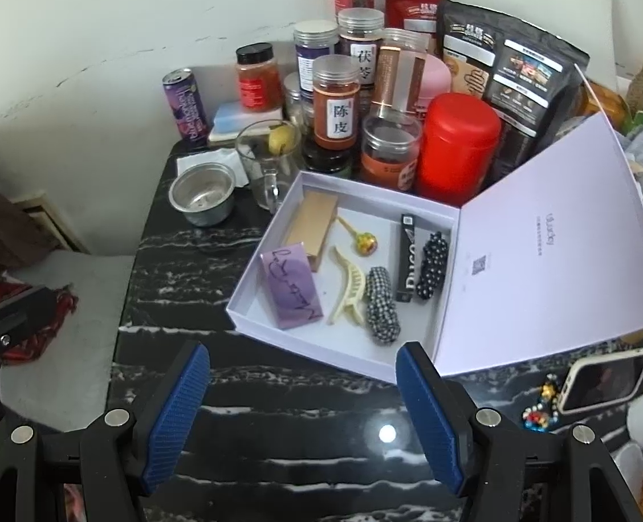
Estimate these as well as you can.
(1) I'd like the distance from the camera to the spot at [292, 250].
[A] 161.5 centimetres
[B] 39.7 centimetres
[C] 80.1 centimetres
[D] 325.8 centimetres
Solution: B
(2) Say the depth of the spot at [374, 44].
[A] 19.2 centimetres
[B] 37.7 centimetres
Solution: B
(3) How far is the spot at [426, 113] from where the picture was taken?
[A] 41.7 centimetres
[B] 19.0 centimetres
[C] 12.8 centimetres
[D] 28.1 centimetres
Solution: A
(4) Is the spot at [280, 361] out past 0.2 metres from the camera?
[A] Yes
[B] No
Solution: A
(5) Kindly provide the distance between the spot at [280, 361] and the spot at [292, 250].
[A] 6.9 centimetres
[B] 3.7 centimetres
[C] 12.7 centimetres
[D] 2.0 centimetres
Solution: C
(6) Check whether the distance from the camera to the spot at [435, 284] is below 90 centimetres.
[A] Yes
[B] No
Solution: A
